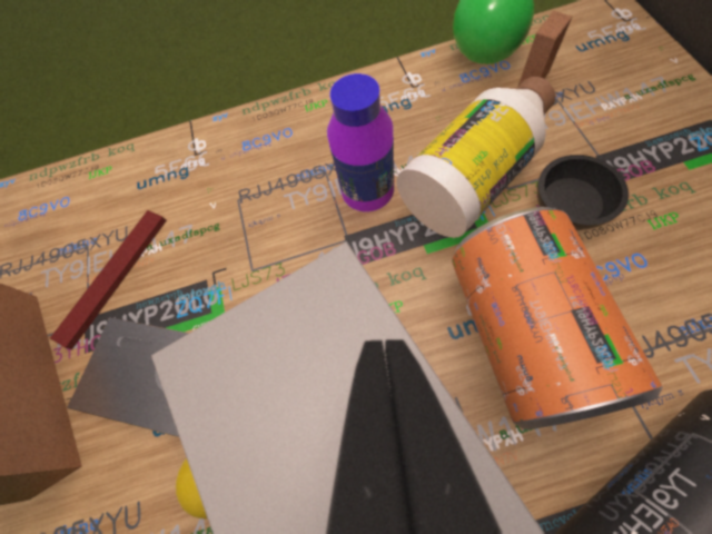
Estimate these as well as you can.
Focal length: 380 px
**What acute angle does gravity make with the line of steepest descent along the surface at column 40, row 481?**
0 degrees

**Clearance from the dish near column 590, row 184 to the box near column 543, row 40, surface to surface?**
3.3 inches

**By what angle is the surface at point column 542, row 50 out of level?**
90 degrees

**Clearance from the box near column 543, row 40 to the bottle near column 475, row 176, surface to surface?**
1.3 inches

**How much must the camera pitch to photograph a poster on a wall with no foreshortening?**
66 degrees

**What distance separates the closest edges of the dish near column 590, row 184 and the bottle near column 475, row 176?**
0.4 inches

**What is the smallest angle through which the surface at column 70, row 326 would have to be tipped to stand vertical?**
90 degrees

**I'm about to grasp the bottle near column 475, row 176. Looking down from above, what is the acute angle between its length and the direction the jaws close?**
45 degrees

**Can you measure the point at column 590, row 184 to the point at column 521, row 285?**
6.0 inches

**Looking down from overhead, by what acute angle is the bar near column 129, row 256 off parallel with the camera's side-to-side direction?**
64 degrees

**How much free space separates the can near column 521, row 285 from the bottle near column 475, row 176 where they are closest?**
0.6 inches

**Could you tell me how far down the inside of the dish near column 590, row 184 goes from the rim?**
0.7 inches

